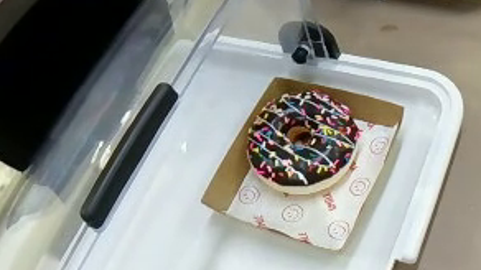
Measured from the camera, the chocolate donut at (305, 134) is 0.50m away.
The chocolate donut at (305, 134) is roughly 0.09m across.
